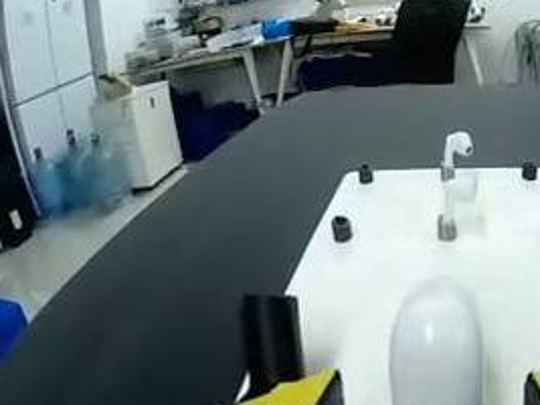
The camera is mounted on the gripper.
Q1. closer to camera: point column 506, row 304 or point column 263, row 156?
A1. Point column 506, row 304.

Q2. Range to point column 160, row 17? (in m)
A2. 3.39 m.

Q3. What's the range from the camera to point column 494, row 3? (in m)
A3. 2.36 m.

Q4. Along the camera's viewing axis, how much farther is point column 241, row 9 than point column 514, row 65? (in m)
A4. 0.75 m.

